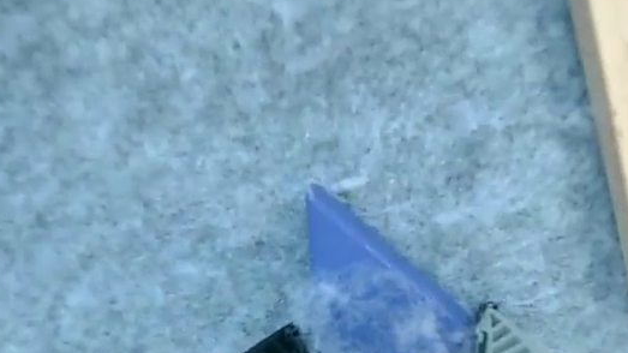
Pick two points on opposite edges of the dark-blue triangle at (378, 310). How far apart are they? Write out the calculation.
True size ≈ 3.1 cm
Edges: (307, 320), (457, 300)
Apparent size = √((457 − 307)² + (320 − 300)²) = 151 px
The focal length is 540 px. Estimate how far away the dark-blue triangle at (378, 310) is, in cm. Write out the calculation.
Distance from the camera = focal length × true size ÷ apparent size = 540 × 3.1 ÷ 151 = 11.1 cm
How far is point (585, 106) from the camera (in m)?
0.10
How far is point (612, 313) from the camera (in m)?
0.12
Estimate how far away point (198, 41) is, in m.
0.09
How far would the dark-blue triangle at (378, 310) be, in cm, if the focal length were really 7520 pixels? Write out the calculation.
Distance from the camera = focal length × true size ÷ apparent size = 7520 × 3.1 ÷ 151 = 154.4 cm
